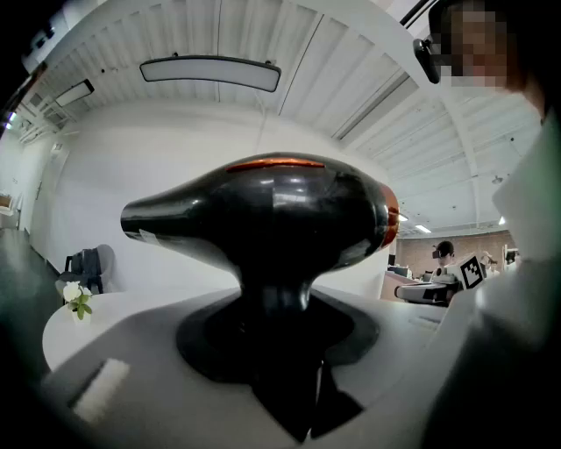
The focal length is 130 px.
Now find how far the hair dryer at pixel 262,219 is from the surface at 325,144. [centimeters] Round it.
174 centimeters
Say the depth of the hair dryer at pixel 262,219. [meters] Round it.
0.07 meters
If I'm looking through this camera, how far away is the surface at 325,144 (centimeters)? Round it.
141 centimeters
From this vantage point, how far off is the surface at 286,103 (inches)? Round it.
45 inches
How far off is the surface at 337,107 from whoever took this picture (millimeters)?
1064 millimeters
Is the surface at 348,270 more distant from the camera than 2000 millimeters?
no
